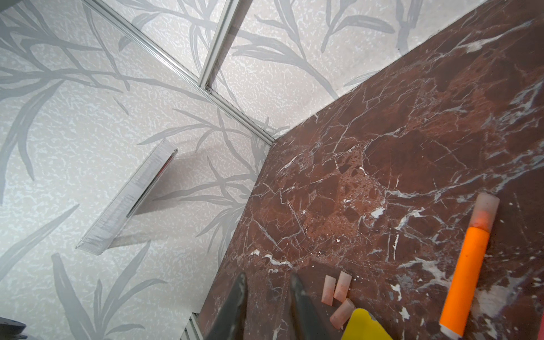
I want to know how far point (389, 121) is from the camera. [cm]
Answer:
37.3 cm from the camera.
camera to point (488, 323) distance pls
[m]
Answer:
Estimated at 0.164 m.
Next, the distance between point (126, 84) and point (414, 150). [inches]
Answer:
It's about 35.0 in.
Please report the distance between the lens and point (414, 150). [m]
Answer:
The camera is 0.300 m from point (414, 150).
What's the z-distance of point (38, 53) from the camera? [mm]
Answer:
About 598 mm from the camera.
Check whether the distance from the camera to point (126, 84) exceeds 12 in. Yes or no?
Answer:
yes
